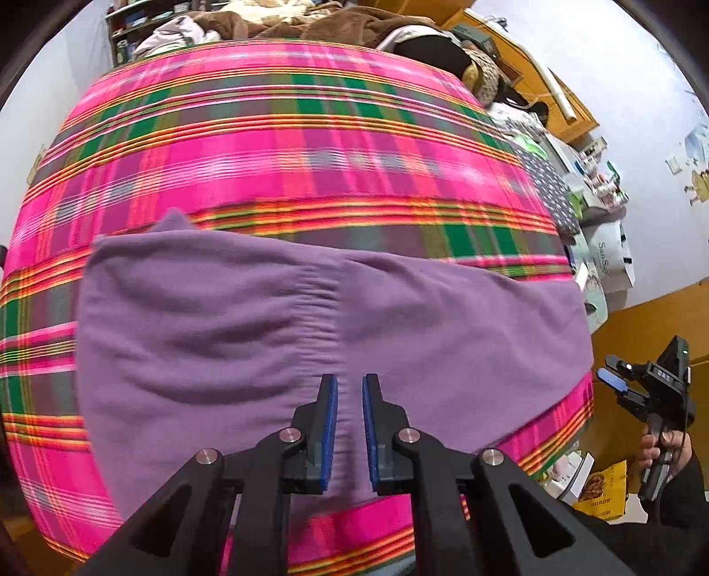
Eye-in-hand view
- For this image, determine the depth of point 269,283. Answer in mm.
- 151 mm
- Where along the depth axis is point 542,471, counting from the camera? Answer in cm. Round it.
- 22 cm
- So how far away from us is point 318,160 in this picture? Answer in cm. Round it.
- 23 cm
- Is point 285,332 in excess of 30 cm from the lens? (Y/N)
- N
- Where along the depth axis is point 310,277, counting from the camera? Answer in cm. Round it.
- 16 cm
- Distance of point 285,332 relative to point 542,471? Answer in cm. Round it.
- 32 cm
